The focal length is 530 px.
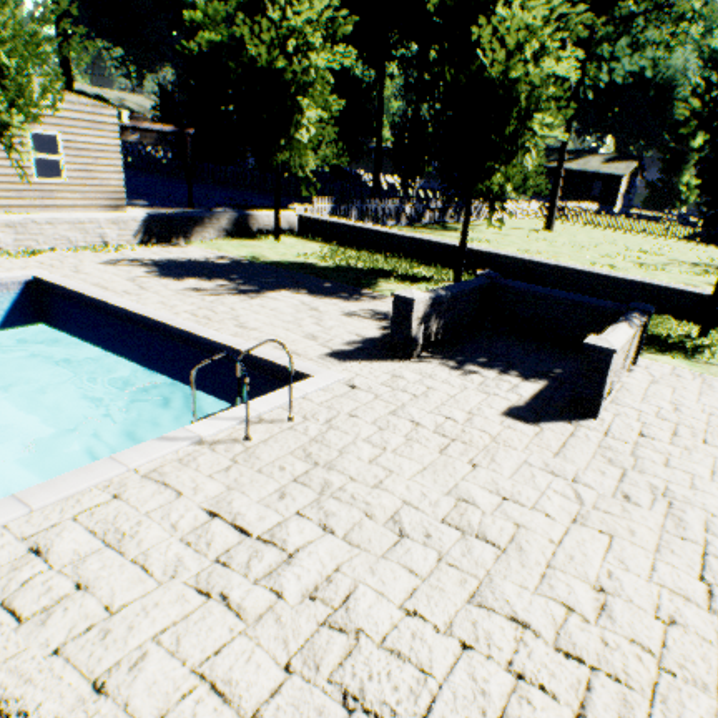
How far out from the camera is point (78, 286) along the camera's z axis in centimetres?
1123

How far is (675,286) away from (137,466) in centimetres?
1369

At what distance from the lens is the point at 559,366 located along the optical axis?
29.9 feet

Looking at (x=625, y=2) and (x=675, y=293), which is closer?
(x=675, y=293)

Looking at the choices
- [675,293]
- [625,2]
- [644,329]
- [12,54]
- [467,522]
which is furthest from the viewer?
[625,2]

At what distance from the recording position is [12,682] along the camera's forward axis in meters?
3.19

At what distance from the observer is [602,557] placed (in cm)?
438

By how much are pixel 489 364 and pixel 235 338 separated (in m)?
4.26

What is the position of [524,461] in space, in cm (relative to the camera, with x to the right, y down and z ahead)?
(194, 119, 591)

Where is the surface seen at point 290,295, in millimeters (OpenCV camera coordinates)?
(-1451, -1376, 12243)

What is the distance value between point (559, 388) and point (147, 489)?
603 centimetres

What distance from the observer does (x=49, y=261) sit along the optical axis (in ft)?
43.2

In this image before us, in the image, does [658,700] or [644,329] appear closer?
[658,700]

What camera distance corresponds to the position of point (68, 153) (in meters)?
20.1

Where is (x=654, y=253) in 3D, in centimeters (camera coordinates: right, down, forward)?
(1618, -572, 2781)

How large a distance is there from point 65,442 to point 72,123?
13935mm

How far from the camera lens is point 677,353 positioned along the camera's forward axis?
414 inches

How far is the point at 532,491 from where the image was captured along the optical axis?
210 inches

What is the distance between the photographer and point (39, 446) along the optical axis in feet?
34.0

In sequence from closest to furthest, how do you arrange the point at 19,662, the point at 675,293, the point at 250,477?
1. the point at 19,662
2. the point at 250,477
3. the point at 675,293

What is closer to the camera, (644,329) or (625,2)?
(644,329)

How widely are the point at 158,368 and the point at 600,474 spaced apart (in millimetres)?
7806

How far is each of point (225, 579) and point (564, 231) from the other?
35357 millimetres
